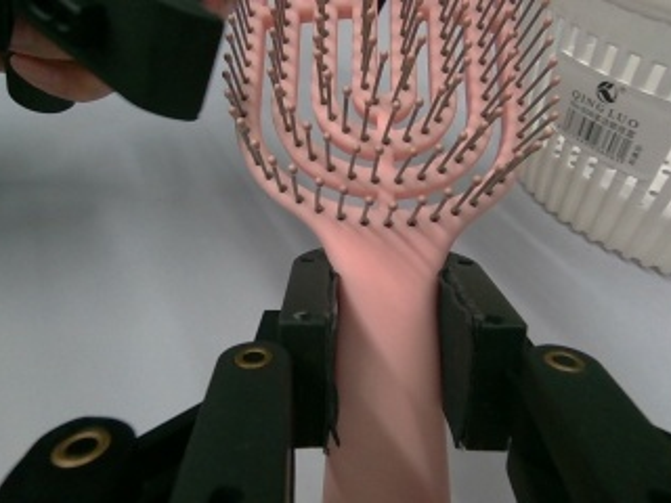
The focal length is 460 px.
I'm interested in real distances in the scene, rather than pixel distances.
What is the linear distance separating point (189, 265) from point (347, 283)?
0.146 meters

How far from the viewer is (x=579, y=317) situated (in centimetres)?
17.8

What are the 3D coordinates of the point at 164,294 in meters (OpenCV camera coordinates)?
(-0.076, 0.019, 0.204)

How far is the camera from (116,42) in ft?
0.254

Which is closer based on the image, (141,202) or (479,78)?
(479,78)

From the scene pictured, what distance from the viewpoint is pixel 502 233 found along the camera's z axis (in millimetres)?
206

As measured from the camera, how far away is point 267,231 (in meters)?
0.222

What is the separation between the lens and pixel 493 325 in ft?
0.229

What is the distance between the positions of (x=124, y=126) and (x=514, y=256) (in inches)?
9.74

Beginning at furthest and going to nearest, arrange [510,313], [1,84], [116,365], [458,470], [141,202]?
[1,84] > [141,202] > [116,365] > [458,470] > [510,313]

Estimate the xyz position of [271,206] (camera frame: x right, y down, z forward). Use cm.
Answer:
(-3.2, -2.3, 23.2)

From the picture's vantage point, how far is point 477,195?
0.086 metres

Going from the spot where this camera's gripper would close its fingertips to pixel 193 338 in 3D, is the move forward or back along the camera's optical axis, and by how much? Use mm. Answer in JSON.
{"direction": "forward", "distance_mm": 76}

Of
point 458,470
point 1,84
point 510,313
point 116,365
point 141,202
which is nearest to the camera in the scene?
point 510,313

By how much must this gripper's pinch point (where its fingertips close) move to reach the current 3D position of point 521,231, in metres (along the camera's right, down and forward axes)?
(0.075, -0.016, 0.094)

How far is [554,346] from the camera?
0.071 metres

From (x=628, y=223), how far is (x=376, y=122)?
142 mm

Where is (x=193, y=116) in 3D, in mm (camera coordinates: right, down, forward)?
(-28, -27, 91)

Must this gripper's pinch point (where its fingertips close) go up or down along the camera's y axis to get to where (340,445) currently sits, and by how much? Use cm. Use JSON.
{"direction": "down", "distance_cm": 2.8}

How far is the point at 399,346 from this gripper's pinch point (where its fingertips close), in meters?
0.032

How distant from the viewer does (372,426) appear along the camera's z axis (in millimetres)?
80

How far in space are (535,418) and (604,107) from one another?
0.136m

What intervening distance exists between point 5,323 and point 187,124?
150 mm

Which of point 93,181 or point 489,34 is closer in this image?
point 489,34

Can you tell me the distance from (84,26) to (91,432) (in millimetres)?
66

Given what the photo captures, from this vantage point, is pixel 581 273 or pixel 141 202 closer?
pixel 581 273

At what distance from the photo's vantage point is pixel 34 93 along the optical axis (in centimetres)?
17.8
